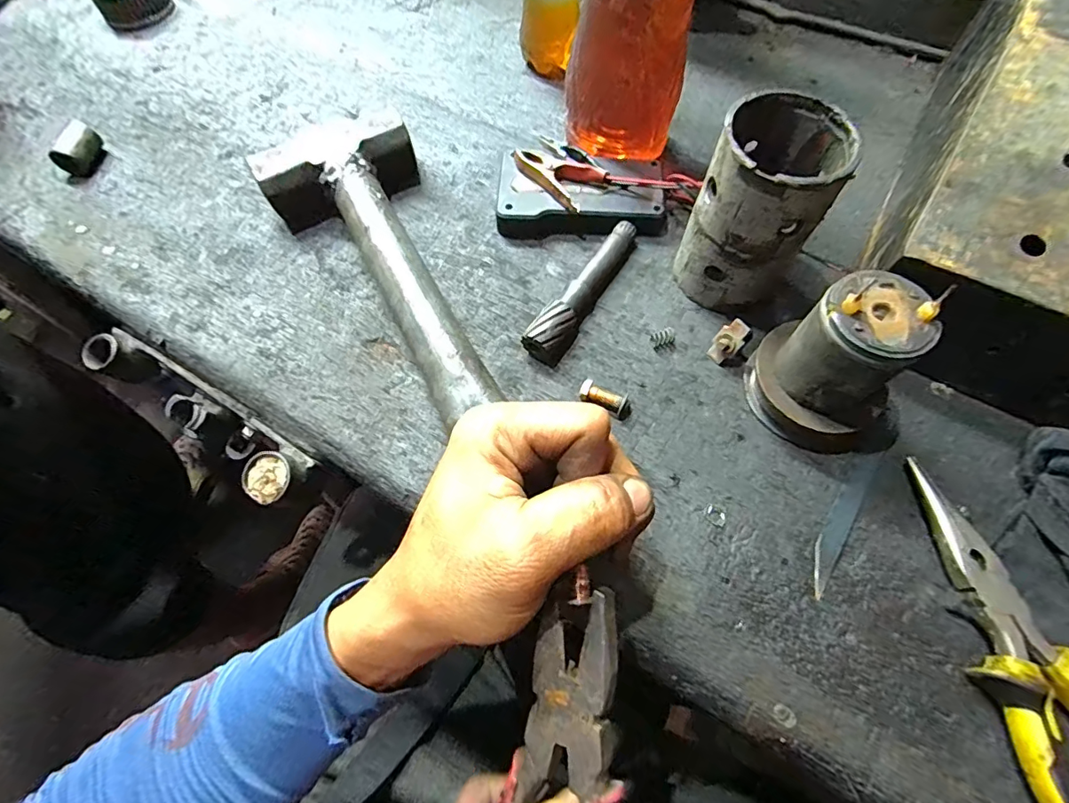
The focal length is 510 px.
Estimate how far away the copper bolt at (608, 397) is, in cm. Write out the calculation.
Endpoints: (580, 386), (631, 413)
Real size: about 3.4 cm
Apparent size = sqrt((631 - 580)^2 + (413 - 386)^2) = 58 px
Depth = focal length * real size / apparent size = 510 * 3.4 / 58 = 29.9 cm
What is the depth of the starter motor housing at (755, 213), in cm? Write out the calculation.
Endpoints: (801, 92), (720, 310)
Real size: about 13.9 cm
Apparent size = sqrt((801 - 720)^2 + (310 - 92)^2) = 233 px
Depth = focal length * real size / apparent size = 510 * 13.9 / 233 = 30.4 cm
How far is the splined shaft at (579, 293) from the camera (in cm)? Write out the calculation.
Endpoints: (632, 225), (532, 358)
Real size: about 11.0 cm
Apparent size = sqrt((632 - 532)^2 + (358 - 225)^2) = 166 px
Depth = focal length * real size / apparent size = 510 * 11.0 / 166 = 33.8 cm
